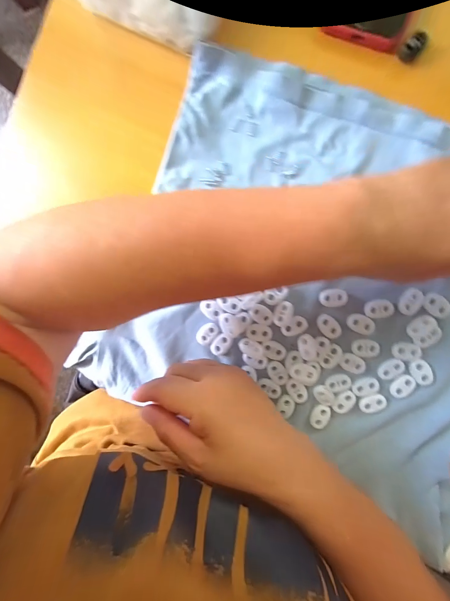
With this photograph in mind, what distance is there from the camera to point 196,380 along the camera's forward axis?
200 mm

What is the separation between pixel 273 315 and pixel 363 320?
0.076 m

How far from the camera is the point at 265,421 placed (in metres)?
0.187

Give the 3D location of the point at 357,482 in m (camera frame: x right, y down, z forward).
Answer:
(0.117, 0.160, 0.241)

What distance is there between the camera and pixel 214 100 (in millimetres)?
233

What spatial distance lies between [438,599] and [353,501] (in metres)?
0.092

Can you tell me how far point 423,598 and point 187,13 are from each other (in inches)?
18.67

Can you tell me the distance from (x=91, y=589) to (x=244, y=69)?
349 millimetres

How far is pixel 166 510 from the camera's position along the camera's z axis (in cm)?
15.3

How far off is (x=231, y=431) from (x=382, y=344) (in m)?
0.149

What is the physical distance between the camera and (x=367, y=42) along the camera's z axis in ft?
0.706

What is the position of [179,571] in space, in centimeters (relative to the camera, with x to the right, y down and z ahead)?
(-2.3, 13.7, 13.8)

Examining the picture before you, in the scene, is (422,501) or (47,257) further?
(422,501)

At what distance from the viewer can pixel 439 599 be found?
0.210m

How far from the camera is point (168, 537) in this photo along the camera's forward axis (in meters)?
0.145

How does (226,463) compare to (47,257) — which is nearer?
(47,257)

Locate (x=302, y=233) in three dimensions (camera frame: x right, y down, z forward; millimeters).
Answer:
(39, -34, 137)

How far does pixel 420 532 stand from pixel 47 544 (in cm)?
28.6

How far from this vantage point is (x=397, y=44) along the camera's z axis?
0.216 m

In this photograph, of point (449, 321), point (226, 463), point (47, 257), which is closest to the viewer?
point (47, 257)

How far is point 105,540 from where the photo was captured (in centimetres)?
14.2

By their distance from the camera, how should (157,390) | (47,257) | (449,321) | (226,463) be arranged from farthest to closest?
1. (449,321)
2. (157,390)
3. (226,463)
4. (47,257)

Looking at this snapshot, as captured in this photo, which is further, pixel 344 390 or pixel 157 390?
pixel 344 390
